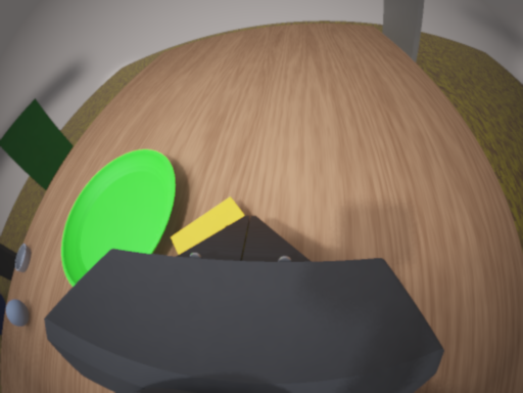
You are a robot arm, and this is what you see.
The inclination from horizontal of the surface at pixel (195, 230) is 0 deg.
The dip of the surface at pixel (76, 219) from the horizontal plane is 45 deg.
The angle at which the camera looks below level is 55 deg.
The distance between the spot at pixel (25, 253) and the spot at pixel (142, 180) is 0.275m.
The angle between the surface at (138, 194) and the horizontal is 0 deg.
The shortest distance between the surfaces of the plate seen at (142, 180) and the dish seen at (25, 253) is 0.153m.
